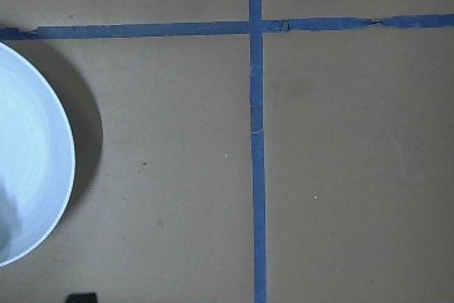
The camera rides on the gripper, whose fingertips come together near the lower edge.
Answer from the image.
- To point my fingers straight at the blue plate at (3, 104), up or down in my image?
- up
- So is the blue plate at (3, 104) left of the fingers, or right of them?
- left
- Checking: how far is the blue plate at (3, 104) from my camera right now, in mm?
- approx. 483mm
